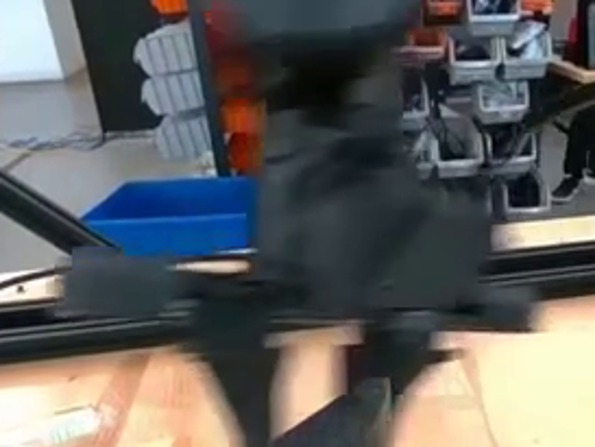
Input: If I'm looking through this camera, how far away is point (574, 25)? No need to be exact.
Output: 2.05m
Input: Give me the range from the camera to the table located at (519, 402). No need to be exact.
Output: 0.45m
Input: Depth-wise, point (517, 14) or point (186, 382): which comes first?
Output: Point (186, 382)
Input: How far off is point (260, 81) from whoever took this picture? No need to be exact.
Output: 0.23m
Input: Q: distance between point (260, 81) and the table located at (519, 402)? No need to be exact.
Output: 0.31m
